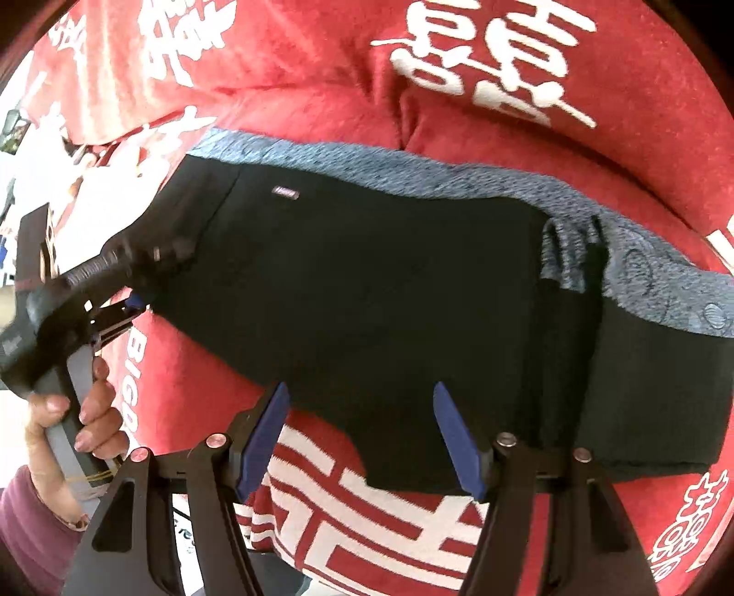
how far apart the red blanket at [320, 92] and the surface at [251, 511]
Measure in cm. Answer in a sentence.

The distance of the red blanket at [320, 92] from the surface at [251, 511] is about 44.4 cm.

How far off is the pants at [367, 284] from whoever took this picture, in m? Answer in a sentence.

Looking through the camera, the pants at [367, 284] is about 0.186 m away.

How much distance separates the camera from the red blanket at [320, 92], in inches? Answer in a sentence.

The z-distance from the camera to the red blanket at [320, 92] is 9.6 in.

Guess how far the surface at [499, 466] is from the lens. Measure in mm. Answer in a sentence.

The surface at [499, 466] appears at a camera distance of 65 mm.

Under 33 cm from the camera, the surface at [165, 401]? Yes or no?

yes

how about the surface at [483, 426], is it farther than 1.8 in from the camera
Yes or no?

yes

